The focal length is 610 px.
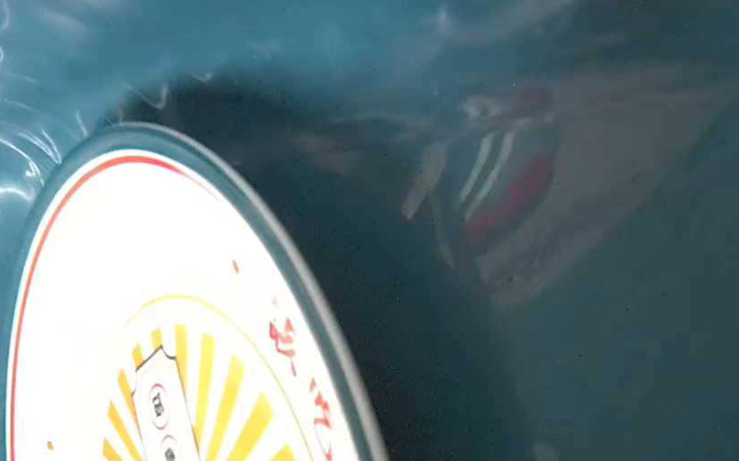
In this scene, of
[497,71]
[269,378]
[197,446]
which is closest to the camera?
[497,71]

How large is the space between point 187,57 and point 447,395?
8.5cm

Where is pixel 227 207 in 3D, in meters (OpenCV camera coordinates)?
(-0.024, -0.003, 0.109)

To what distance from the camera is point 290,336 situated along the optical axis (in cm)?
10.4

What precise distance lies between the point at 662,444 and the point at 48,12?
135mm

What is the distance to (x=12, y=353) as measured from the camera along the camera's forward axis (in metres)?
0.194

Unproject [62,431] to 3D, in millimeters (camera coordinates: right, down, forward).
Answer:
(-96, 60, 187)

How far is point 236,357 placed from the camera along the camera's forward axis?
0.414ft

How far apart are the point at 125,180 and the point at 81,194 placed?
0.077ft

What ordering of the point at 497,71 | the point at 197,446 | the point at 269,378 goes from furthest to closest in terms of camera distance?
the point at 197,446
the point at 269,378
the point at 497,71

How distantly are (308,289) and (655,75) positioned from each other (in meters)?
0.054

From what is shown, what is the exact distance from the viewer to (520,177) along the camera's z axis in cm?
9.1

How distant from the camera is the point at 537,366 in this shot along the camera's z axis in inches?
3.50

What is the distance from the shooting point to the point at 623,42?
0.259ft

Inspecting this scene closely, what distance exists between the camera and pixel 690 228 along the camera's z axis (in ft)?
0.245

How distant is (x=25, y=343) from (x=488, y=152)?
16.3cm

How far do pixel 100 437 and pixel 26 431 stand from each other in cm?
4.0

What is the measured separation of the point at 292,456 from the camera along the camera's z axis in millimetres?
111

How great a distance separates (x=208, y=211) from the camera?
11.9cm

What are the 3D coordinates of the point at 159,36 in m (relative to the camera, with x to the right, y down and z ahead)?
(-0.042, -0.035, 0.134)

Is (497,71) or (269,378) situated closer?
(497,71)

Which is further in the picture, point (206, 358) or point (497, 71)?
point (206, 358)
